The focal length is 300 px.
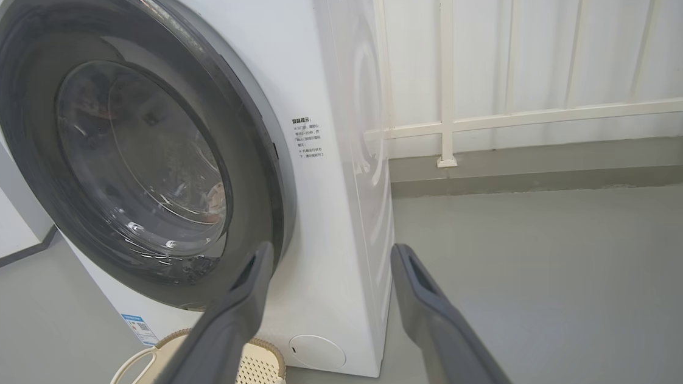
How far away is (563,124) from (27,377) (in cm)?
176.4

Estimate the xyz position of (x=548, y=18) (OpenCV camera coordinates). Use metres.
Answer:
(0.613, -0.513, 0.910)

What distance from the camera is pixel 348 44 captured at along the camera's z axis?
381mm

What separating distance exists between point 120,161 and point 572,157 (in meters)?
1.292

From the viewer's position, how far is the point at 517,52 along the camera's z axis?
962mm

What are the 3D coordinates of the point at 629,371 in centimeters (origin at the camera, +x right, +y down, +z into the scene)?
(46.5, 28.9, 47.3)

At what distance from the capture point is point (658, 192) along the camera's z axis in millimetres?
918

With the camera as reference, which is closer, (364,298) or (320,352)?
(364,298)

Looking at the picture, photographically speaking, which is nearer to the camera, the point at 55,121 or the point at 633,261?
the point at 55,121

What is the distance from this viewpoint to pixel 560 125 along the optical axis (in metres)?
1.092

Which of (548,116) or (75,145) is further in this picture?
(548,116)

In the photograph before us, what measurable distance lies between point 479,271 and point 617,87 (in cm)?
77.1

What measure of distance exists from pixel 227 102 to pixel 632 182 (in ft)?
3.992

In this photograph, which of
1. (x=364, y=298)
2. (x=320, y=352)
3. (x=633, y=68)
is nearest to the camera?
(x=364, y=298)

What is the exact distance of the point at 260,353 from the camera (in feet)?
1.588

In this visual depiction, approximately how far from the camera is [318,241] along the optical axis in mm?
392

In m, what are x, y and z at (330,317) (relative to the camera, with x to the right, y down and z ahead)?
(-0.016, 0.196, 0.456)

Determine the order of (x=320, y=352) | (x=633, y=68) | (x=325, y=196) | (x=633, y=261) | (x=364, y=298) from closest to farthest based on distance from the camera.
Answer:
1. (x=325, y=196)
2. (x=364, y=298)
3. (x=320, y=352)
4. (x=633, y=261)
5. (x=633, y=68)

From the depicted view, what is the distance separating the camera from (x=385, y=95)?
1.059 meters

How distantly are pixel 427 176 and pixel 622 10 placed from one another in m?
0.715

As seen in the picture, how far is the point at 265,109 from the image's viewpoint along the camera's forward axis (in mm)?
313

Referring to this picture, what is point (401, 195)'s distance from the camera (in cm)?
111.5

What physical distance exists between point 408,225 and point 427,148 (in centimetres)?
33.9
